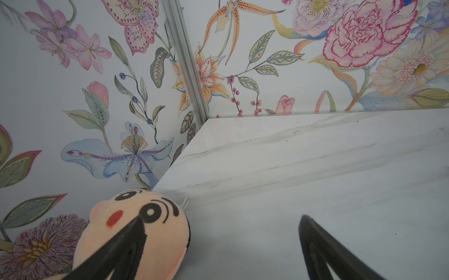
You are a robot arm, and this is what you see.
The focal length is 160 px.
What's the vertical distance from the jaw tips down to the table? approx. 12.3 cm
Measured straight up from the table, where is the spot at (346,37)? approx. 15.1 cm
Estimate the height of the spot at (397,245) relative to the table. approx. 0.0 cm
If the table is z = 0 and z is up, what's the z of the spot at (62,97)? approx. 18.9 cm
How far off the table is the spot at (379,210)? approx. 0.0 cm
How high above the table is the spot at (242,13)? approx. 24.7 cm
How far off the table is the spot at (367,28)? approx. 16.0 cm
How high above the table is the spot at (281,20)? approx. 21.3 cm
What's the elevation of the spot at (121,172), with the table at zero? approx. 3.5 cm
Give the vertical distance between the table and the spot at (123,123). approx. 11.2 cm
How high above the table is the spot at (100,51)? approx. 23.4 cm
